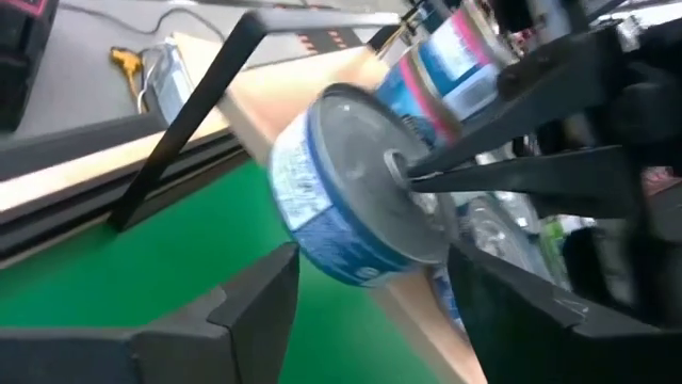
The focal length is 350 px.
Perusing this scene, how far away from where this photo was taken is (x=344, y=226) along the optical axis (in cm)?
12.1

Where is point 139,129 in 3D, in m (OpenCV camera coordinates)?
(-0.392, -0.126, 0.655)

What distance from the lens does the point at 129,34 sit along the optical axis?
1.403 meters

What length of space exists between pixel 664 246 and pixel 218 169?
30.5 cm

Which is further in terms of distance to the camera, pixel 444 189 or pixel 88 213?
pixel 88 213

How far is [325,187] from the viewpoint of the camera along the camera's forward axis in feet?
0.393

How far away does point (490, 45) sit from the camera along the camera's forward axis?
0.191 m

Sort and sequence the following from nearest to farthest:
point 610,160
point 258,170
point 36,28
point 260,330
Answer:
1. point 260,330
2. point 610,160
3. point 258,170
4. point 36,28

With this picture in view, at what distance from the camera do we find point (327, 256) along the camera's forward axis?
129 millimetres

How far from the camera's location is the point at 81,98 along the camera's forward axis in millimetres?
1132

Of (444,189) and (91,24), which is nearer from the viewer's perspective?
(444,189)

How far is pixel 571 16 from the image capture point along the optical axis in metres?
0.148

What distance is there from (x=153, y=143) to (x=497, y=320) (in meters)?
0.283

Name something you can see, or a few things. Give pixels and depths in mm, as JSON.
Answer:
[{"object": "can", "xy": [341, 203], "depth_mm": 118}]

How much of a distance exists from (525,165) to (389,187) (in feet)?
0.188

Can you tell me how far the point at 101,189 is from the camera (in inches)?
8.71

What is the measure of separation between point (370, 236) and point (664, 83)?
0.124m

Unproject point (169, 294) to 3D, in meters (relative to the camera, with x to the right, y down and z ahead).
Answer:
(-0.118, 0.068, 0.233)
